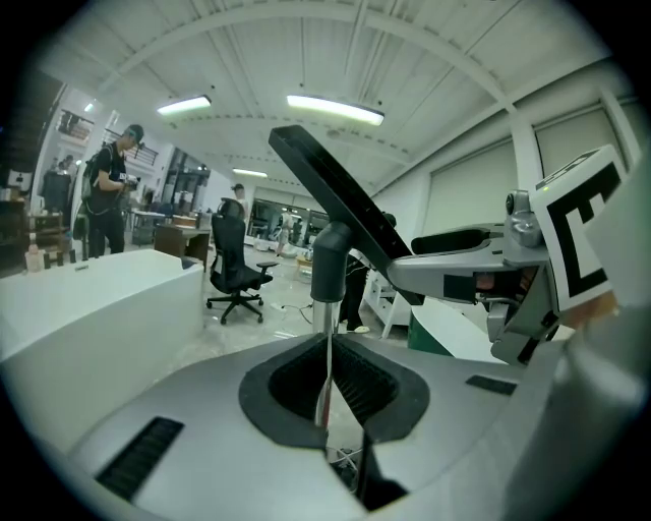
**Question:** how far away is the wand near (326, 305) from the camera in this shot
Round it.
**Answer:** I'd estimate 16 centimetres.

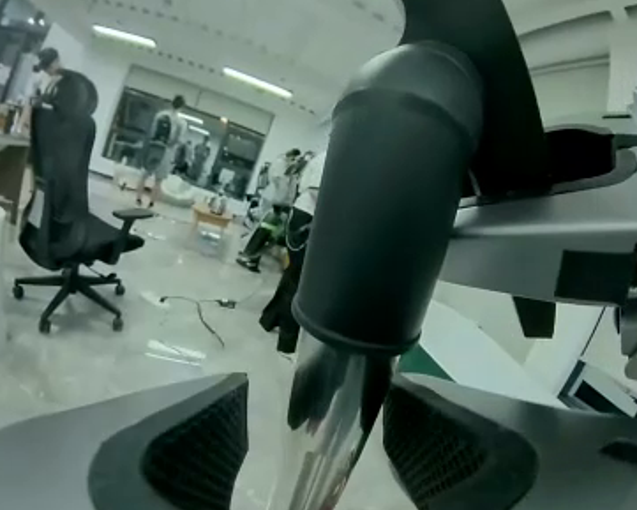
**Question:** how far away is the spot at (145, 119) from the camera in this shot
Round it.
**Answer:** I'd estimate 398 centimetres.

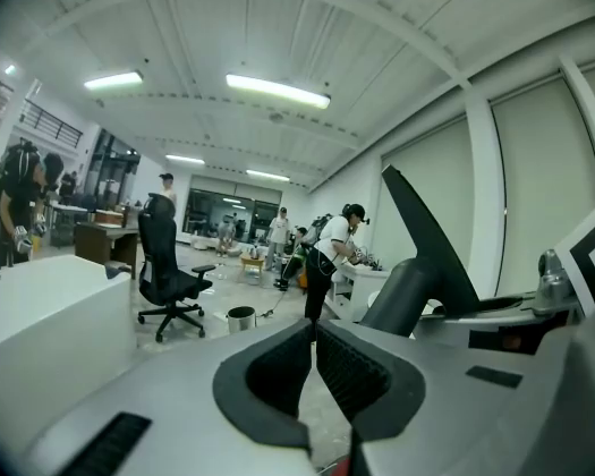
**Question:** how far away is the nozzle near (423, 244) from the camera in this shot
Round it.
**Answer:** I'd estimate 12 centimetres.

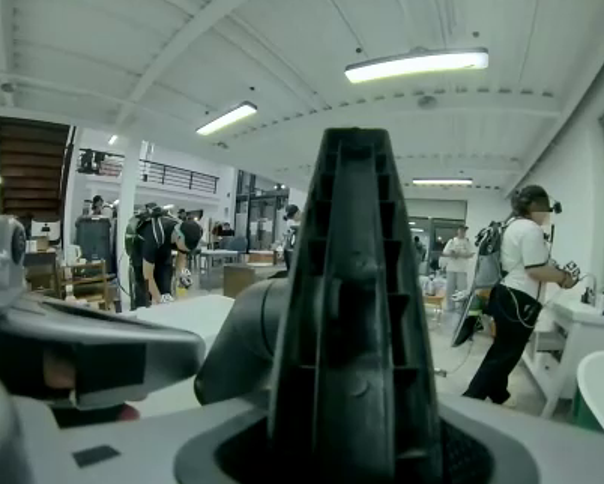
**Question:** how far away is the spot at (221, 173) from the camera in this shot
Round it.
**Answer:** I'd estimate 575 centimetres.

